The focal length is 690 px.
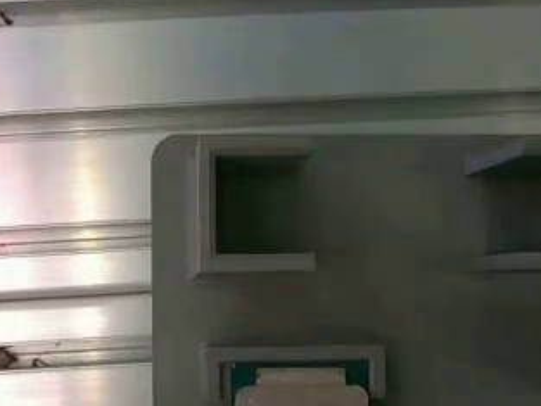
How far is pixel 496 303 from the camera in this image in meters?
0.242

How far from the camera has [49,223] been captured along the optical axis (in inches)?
9.08

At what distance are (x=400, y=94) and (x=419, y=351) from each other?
0.295 ft

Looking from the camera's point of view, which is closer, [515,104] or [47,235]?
[47,235]

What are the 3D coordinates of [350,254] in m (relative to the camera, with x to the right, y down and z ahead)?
(0.026, 0.018, 0.237)

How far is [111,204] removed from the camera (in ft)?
0.767

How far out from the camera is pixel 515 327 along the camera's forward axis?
24.2 cm

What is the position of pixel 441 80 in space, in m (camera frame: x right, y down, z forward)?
(0.059, -0.043, 0.254)

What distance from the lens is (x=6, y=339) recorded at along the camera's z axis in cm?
22.5

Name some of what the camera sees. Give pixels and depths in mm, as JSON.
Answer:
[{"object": "grey tray", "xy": [470, 363], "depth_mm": 239}]

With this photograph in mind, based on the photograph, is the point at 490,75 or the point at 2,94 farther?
the point at 490,75

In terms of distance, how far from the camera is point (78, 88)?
0.777ft

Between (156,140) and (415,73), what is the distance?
0.310 ft

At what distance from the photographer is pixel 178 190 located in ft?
0.755

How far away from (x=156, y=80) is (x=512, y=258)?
0.130 m

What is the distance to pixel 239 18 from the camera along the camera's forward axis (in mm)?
247

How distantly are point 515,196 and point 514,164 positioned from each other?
22 millimetres

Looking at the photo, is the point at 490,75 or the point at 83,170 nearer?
the point at 83,170
